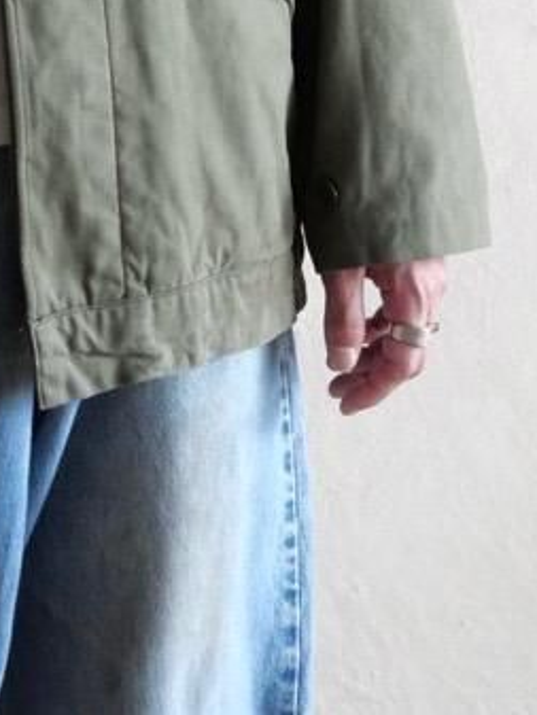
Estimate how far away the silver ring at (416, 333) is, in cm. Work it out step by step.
Edges: (386, 332), (439, 331)
True size ≈ 3.1 cm
Apparent size = √((439 - 386)² + (332 - 331)²) = 53 px
Focal length ≈ 5010 px
Depth = focal length · true size / apparent size = 5010 · 3.1 / 53 = 293.0 cm
